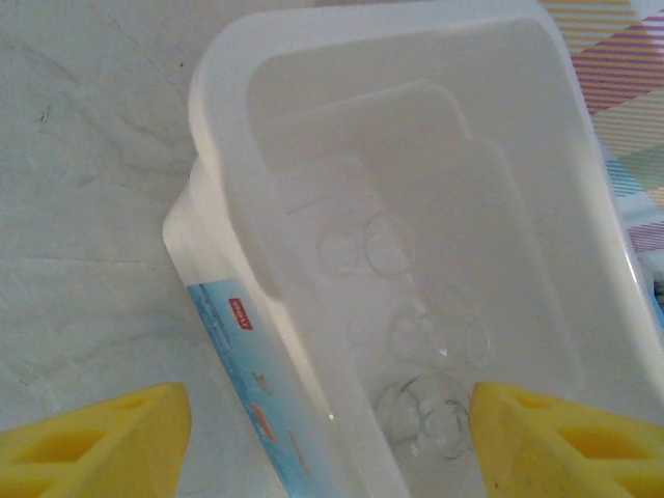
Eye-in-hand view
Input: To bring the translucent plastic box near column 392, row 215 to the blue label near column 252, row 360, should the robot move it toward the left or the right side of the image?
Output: left
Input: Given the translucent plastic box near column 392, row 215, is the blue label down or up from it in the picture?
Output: down
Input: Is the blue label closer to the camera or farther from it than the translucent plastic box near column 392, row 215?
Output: closer
